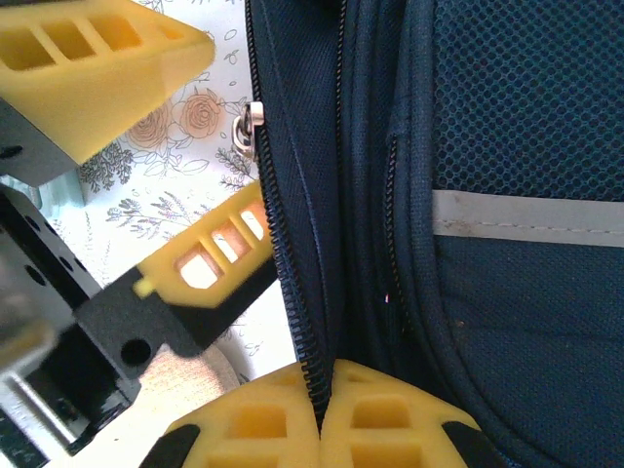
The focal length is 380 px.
Roughly how far is the spot at pixel (x=50, y=333) from the spot at pixel (x=100, y=393) in the actual scene in centimeters?
=> Around 2.3 centimeters.
camera to the spot at pixel (x=100, y=393) distance pls
Report lengths in centimeters.
=> Maybe 9.4 centimeters.
The spot at pixel (x=50, y=333) is how far from the camera in centimeters?
=> Its depth is about 8.1 centimeters.
